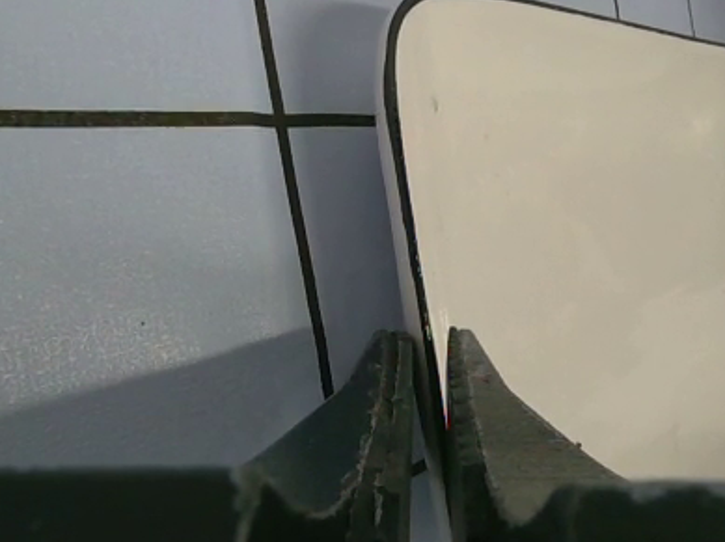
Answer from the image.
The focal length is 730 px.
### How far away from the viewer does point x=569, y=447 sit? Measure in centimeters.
Approximately 8.5 cm.

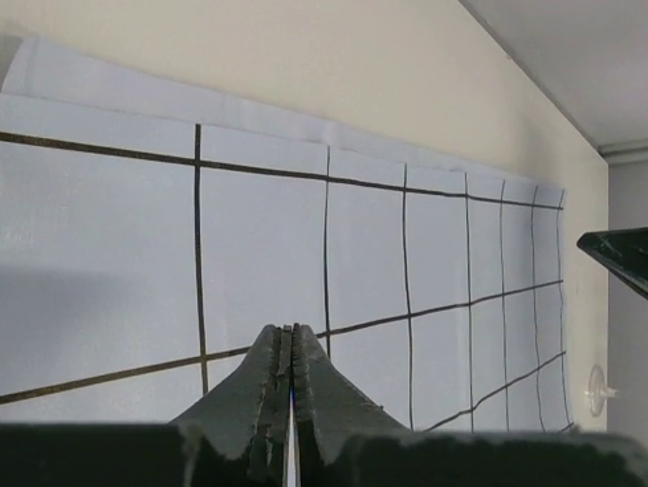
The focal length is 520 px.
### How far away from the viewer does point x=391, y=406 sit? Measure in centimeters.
Approximately 32.3 cm.

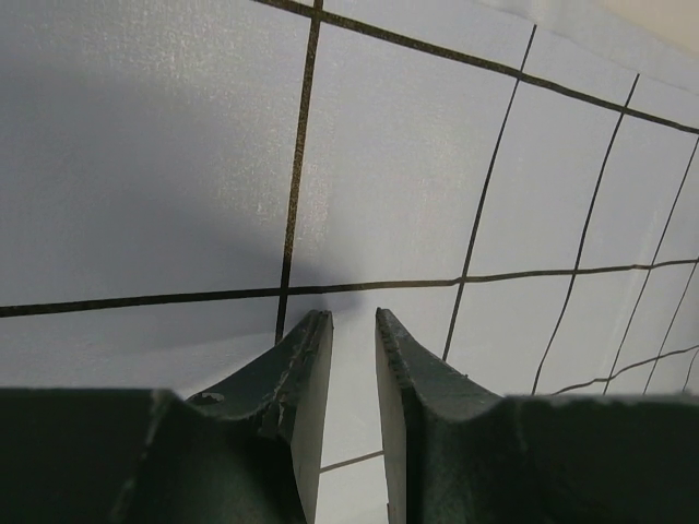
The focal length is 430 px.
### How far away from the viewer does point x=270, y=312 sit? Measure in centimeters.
Approximately 14.1 cm.

